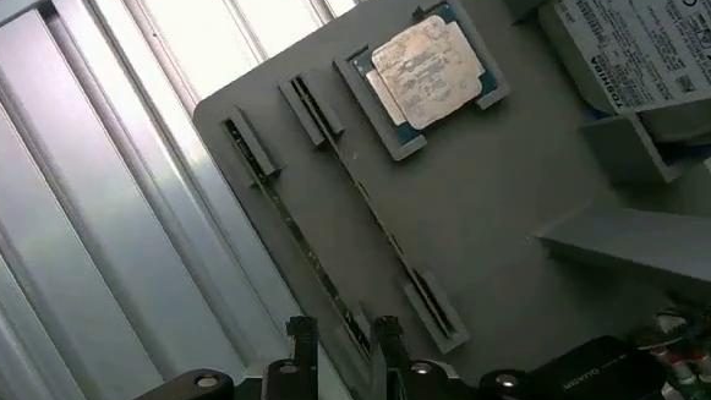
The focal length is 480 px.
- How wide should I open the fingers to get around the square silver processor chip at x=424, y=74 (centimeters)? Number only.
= 4.4
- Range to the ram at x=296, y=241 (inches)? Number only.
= 9.4
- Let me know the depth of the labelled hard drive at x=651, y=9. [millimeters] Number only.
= 165
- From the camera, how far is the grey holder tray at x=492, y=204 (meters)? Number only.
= 0.238
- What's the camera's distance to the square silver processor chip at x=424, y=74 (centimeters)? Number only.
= 22.3
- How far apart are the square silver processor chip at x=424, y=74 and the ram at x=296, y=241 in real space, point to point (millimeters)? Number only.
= 101
